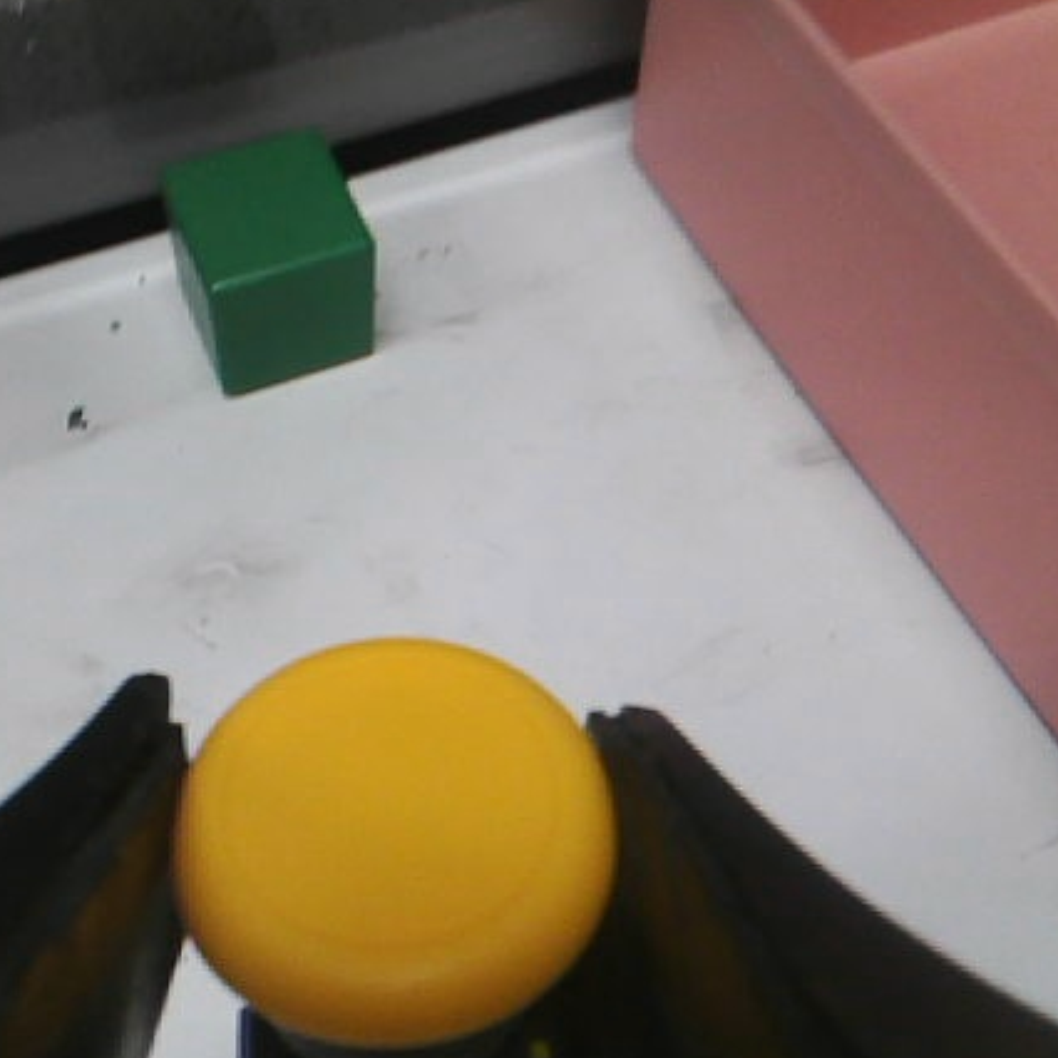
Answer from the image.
gripper aperture needed for the button? Roughly is fine.

~36mm

distance camera the button
Roughly is fine.

~101mm

